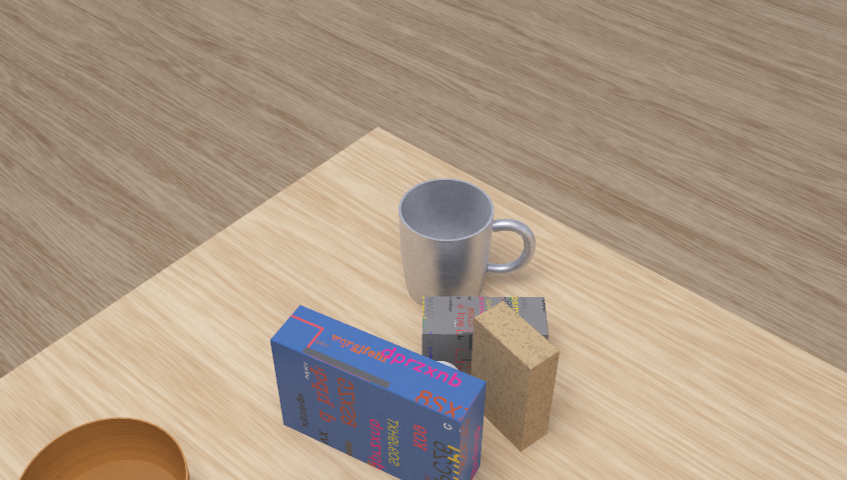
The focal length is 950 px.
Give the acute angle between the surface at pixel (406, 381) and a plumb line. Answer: approx. 90 deg
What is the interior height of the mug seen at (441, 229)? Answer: approx. 8.1 cm
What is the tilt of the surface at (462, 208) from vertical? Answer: approx. 2 deg
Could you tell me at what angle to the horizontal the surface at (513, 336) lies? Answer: approx. 0 deg
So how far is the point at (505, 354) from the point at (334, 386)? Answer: approx. 12.1 cm
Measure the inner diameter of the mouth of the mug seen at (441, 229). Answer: approx. 7.4 cm
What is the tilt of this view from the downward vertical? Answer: approx. 47 deg
